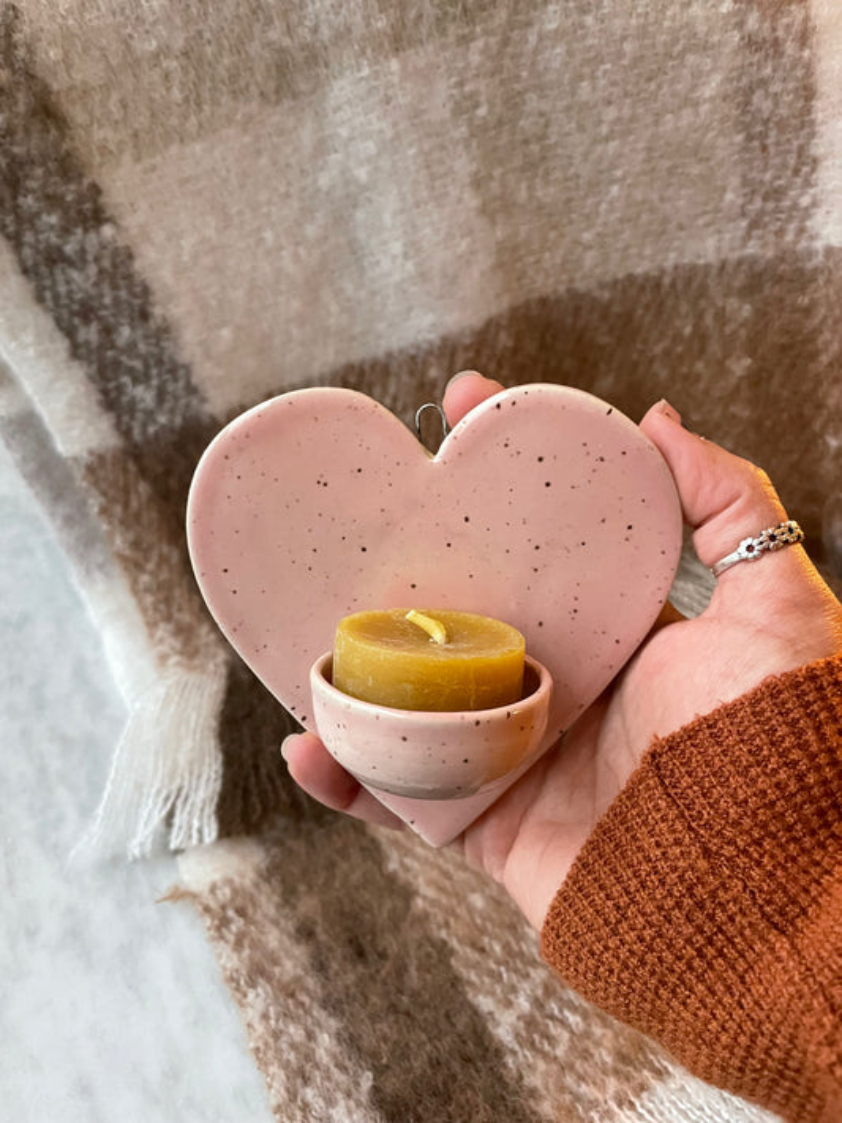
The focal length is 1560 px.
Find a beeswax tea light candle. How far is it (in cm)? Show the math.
Location: (428, 659)
Endpoints: (334, 654), (522, 665)
Apparent size = sqrt((522 - 334)^2 + (665 - 654)^2) = 188 px
True size: about 3.7 cm
Depth = focal length * true size / apparent size = 1560 * 3.7 / 188 = 30.7 cm
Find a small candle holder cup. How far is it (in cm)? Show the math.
Location: (430, 738)
Endpoints: (319, 735), (541, 741)
Apparent size = sqrt((541 - 319)^2 + (741 - 735)^2) = 222 px
True size: about 4.4 cm
Depth = focal length * true size / apparent size = 1560 * 4.4 / 222 = 30.9 cm
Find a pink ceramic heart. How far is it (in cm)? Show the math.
Location: (435, 537)
Endpoints: (188, 533), (676, 542)
Apparent size = sqrt((676 - 188)^2 + (542 - 533)^2) = 488 px
True size: about 10.5 cm
Depth = focal length * true size / apparent size = 1560 * 10.5 / 488 = 33.6 cm
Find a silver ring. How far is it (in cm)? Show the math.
Location: (762, 545)
Endpoints: (711, 569), (800, 528)
Apparent size = sqrt((800 - 711)^2 + (569 - 528)^2) = 98 px
True size: about 2.1 cm
Depth = focal length * true size / apparent size = 1560 * 2.1 / 98 = 33.4 cm
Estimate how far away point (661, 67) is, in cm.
36.0
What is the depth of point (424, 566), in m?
0.34
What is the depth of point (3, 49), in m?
0.35
